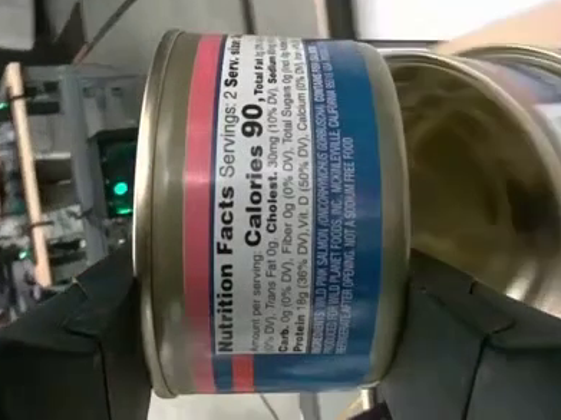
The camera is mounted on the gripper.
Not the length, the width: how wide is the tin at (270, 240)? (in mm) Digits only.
43

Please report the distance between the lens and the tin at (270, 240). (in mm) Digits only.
72

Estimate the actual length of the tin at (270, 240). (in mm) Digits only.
65

